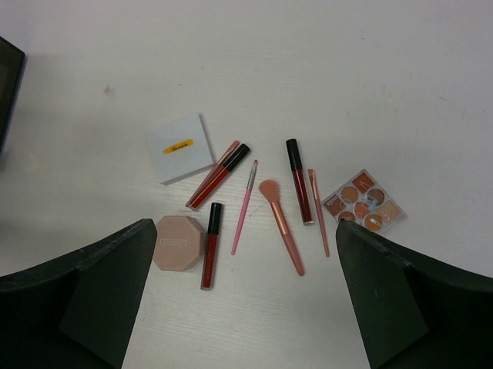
Q1. Taking the point where the gripper's fingers meet when closed as the origin, give the x, y, z location of the eyeshadow palette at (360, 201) in cm along the camera axes, x forward, y left, z up.
A1. (19.5, -13.2, 0.0)

